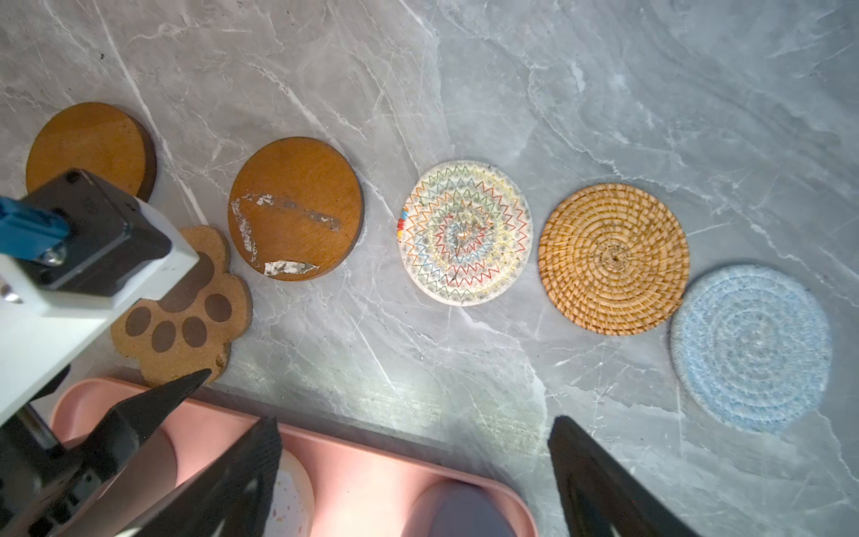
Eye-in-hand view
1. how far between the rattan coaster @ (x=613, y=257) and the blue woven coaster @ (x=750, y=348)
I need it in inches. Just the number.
4.2
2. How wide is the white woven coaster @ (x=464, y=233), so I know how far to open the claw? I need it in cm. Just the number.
10.4
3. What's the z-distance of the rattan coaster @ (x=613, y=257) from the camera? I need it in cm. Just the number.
22.5
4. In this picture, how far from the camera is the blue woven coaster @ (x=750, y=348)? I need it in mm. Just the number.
211
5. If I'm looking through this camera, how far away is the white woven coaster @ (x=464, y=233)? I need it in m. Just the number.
0.232
